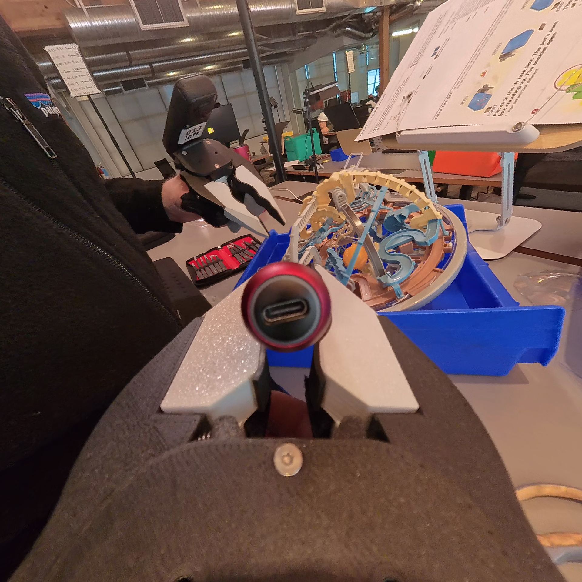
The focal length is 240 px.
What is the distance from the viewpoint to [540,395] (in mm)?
221

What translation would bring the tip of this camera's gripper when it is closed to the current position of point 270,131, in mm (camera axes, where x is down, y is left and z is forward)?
(-795, 106, 1087)

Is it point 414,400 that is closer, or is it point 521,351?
point 414,400

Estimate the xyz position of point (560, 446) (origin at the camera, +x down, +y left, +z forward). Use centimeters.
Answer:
(12.1, -21.0, 19.0)

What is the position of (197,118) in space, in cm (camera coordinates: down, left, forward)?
(-20.0, 10.8, 28.4)

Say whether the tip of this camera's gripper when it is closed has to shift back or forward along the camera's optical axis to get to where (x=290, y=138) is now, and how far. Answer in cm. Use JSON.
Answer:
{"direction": "forward", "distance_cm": 306.6}

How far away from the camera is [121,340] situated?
24.1cm

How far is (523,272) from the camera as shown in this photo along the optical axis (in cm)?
34.6

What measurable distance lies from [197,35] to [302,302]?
274.45 inches

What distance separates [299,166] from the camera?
2896 millimetres

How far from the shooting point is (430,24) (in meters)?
0.49

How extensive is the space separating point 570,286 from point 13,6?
6.17 m

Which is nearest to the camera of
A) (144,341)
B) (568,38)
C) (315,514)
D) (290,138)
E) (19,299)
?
(315,514)

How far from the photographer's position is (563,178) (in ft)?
3.48

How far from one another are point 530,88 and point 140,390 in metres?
0.50

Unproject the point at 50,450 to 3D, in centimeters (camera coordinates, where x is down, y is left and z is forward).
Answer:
(12.3, 18.5, 18.8)

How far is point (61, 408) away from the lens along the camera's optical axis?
193 millimetres

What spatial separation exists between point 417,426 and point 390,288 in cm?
19.6

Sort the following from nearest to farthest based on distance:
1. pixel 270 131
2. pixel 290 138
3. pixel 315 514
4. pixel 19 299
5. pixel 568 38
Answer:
pixel 315 514 < pixel 19 299 < pixel 568 38 < pixel 270 131 < pixel 290 138

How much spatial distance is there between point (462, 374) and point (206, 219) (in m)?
0.36

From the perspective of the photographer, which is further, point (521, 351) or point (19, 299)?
point (521, 351)

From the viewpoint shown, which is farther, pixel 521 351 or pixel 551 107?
pixel 551 107

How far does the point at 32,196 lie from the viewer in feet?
0.63

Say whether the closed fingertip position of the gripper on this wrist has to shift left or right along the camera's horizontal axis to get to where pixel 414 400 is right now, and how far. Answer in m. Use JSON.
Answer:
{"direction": "right", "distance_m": 0.032}

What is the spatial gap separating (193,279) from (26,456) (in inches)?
15.15

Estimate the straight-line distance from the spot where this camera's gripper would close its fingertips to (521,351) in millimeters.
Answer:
214

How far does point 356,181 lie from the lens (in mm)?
251
